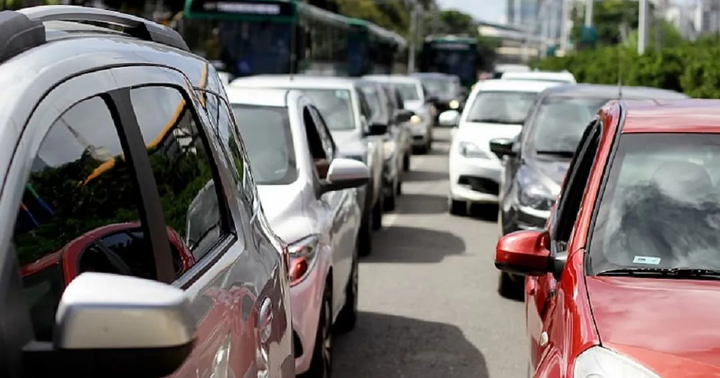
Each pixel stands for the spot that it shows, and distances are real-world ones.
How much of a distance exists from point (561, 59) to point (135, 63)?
161 feet

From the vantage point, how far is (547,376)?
12.4 ft

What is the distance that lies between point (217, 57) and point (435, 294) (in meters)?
15.2

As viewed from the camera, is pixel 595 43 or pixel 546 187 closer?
pixel 546 187

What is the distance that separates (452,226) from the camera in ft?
47.6

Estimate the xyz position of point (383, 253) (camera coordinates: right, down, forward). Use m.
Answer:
(0.23, 0.63, 12.26)

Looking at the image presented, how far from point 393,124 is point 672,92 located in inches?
293

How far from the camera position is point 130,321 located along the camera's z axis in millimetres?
1962

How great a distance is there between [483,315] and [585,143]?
3887 millimetres

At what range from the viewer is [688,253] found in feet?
13.9

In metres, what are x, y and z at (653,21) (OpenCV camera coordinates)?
(18.49, -10.60, 79.12)

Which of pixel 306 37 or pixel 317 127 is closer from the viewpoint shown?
pixel 317 127

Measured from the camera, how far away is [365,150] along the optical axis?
1263cm

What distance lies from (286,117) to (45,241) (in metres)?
5.56

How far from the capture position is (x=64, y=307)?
194 centimetres

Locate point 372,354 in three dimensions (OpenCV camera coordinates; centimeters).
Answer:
(8, 102, 775)

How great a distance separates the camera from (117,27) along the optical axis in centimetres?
339

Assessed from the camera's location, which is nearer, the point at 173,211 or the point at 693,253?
the point at 173,211

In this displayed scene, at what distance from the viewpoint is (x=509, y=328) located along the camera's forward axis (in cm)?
868

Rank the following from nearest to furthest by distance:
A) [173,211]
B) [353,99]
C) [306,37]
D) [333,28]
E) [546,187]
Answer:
[173,211] → [546,187] → [353,99] → [306,37] → [333,28]

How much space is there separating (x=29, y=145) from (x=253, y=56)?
888 inches

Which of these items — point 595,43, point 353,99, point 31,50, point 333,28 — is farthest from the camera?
point 595,43

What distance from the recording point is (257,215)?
4.02m
